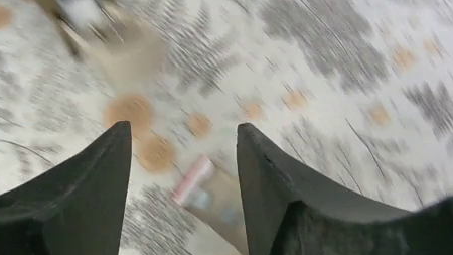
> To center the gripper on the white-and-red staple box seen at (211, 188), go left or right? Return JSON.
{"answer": "right"}
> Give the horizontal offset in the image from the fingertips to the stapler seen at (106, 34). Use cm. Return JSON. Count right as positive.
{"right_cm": -3.2}
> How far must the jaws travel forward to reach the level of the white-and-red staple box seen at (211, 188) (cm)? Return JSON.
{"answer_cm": 4.1}
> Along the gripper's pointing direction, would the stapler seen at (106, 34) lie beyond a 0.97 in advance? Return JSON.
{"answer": true}
